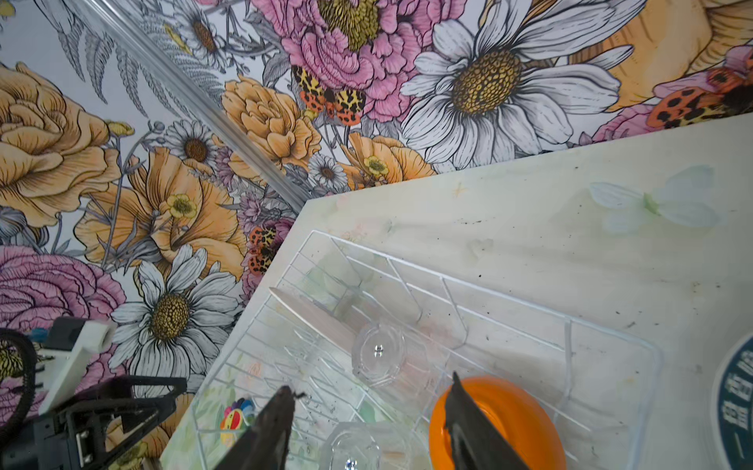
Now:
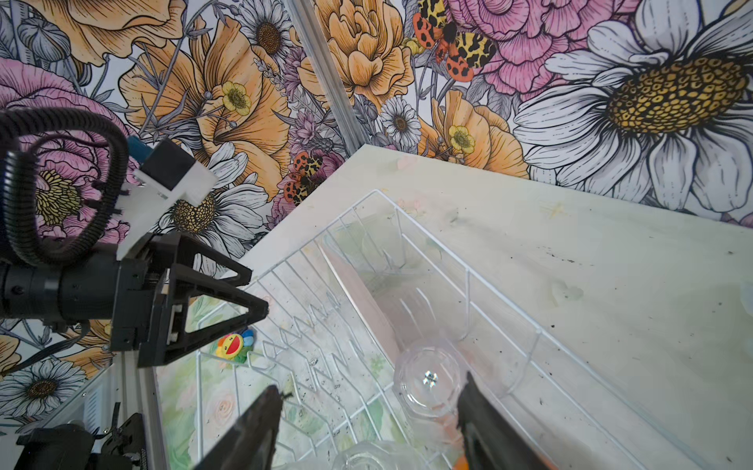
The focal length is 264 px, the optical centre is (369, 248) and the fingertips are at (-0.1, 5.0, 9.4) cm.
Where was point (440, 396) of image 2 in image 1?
[388, 360]
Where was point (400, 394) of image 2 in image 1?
[359, 373]
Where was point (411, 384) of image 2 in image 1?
[367, 362]
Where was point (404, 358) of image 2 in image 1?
[357, 346]
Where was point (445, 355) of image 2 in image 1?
[386, 328]
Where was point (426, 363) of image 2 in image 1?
[373, 341]
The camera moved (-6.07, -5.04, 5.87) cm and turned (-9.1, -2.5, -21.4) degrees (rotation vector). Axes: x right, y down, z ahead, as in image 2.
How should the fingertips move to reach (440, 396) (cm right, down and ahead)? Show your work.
Same point in image 1: (388, 360)
Lens distortion: small
Without the rotation = (388, 360) rotated by (9.1, 2.5, 21.4) degrees = (365, 316)
Disparity in y = 316 - 396 = -80 px
Pixels from centre = 316 - 248 = 68 px
Depth = (focal length * move down - pixels from centre * move ahead) / disparity = (264 * (-5.04) - 68 * 5.87) / (-80) = (-1330.56 - 399.16) / (-80) = -1729.72 / (-80) = 21.6 cm
Right of the camera ~ 5.9 cm
Down from the camera ~ 11.3 cm
From the fingertips = (right, down, depth) - fingertips = (5.9, 11.3, 21.6) - (-0.1, 5.0, 9.4) = (6.0, 6.3, 12.2) cm
Between the fingers? no
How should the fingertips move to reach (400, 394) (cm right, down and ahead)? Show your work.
Same point in image 1: (359, 373)
Lens distortion: small
Without the rotation = (359, 373) rotated by (9.1, 2.5, 21.4) degrees = (336, 316)
Disparity in y = 316 - 394 = -78 px
Pixels from centre = 316 - 248 = 68 px
Depth = (focal length * move down - pixels from centre * move ahead) / disparity = (264 * (-5.04) - 68 * 5.87) / (-78) = (-1330.56 - 399.16) / (-78) = -1729.72 / (-78) = 22.2 cm
Right of the camera ~ 2.7 cm
Down from the camera ~ 11.4 cm
From the fingertips = (right, down, depth) - fingertips = (2.7, 11.4, 22.2) - (-0.1, 5.0, 9.4) = (2.8, 6.4, 12.8) cm
Between the fingers? no
